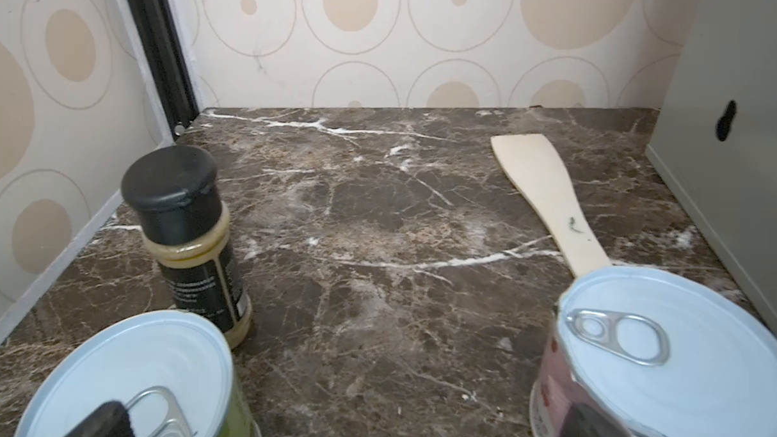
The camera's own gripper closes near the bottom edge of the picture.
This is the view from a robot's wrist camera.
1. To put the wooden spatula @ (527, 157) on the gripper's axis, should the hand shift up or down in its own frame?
down
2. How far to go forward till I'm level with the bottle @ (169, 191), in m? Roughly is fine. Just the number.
0.10
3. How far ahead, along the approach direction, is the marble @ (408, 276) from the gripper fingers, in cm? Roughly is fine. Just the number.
16
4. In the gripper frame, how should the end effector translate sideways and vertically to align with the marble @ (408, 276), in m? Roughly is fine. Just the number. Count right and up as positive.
0.04, -0.08
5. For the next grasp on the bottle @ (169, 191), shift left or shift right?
left
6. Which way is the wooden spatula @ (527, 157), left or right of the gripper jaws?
right
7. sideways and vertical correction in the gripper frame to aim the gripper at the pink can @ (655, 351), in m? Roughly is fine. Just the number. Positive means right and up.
0.12, -0.03
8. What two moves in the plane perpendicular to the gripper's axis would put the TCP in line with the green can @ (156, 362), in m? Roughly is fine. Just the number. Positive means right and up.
-0.07, -0.05
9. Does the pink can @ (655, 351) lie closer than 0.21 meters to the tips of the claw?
yes
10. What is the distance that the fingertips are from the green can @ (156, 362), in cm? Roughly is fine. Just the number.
11
